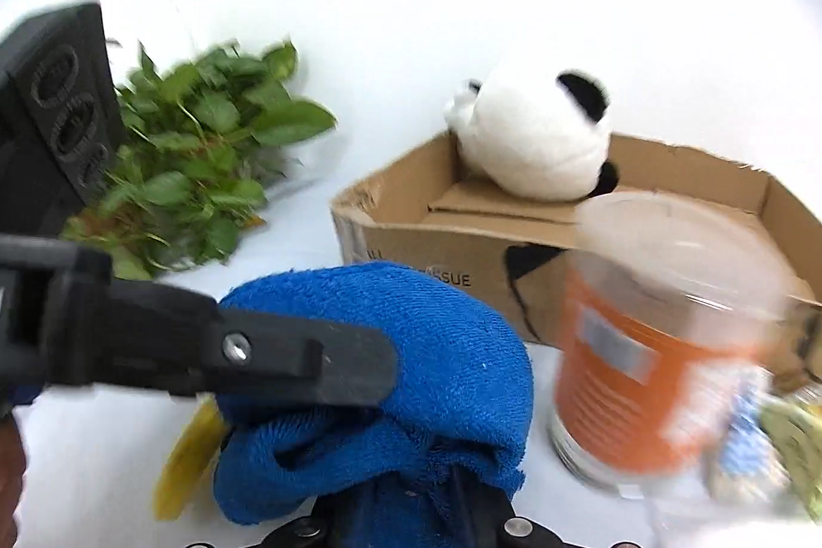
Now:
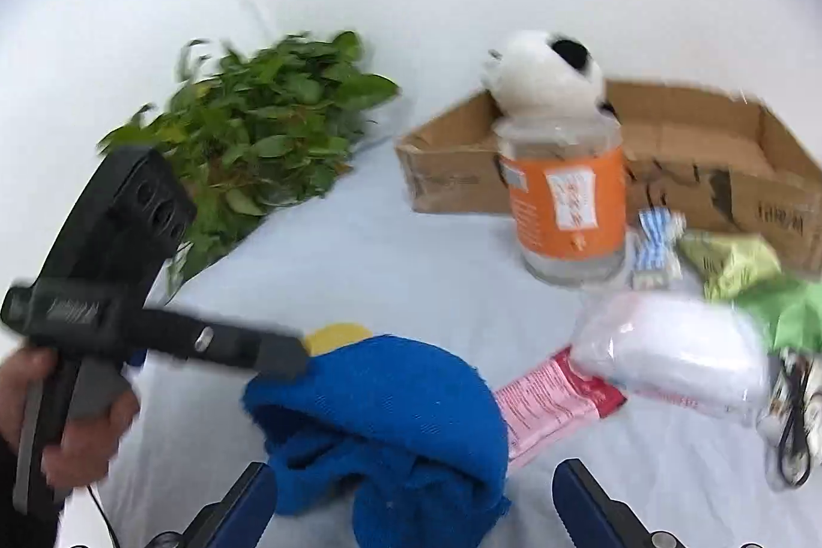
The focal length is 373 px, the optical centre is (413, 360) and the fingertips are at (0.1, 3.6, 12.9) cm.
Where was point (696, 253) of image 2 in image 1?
[776, 427]
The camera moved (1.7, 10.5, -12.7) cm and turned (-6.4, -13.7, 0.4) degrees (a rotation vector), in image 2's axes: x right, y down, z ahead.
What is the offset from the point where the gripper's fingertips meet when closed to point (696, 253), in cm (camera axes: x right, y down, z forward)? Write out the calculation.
Match in image 1: (776, 427)
Lens distortion: too large to triangulate
Depth by eye ~ 19.8 cm
Right of the camera ~ 19.8 cm
Down from the camera ~ -7.5 cm
From the fingertips = (right, down, depth) - fingertips = (19.8, -7.5, 19.8) - (0.1, 3.6, 12.9) = (19.7, -11.1, 6.9) cm
Is that point where the fingertips would close? no
